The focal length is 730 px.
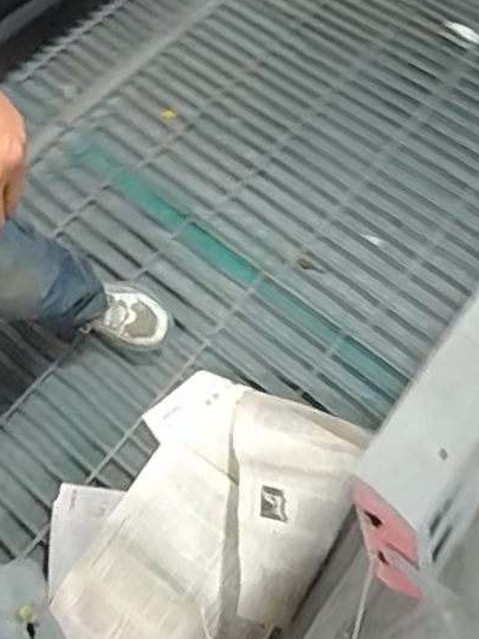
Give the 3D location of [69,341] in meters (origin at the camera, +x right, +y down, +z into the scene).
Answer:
(-0.321, 0.041, 1.369)

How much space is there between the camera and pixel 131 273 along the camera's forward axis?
1.421m

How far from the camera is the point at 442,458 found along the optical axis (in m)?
0.555

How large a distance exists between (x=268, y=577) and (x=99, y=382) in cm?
44.4

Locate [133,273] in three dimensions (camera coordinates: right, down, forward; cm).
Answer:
(-20.7, -9.1, 142.1)

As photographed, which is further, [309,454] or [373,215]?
[373,215]

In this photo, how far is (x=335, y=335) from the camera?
1432 mm

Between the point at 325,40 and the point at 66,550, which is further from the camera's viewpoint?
the point at 325,40

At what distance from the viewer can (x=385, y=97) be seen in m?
1.694

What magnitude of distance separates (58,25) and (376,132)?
0.802 metres

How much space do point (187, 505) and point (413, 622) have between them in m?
0.673

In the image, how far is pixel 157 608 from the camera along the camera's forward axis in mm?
1178

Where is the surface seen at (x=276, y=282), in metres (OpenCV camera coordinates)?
(0.071, -0.075, 1.461)

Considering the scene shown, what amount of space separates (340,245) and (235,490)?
0.550m

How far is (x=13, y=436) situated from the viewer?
128.8cm

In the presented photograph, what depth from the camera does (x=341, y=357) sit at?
4.644 ft

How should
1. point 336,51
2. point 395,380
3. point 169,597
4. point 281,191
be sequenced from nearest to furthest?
1. point 169,597
2. point 395,380
3. point 281,191
4. point 336,51

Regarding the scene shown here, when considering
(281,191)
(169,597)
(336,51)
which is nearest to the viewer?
(169,597)

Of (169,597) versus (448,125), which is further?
(448,125)

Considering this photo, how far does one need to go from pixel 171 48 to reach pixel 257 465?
996 millimetres

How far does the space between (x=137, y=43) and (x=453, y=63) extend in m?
0.768

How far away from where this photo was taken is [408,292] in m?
1.491

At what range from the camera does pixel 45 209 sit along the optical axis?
1435mm
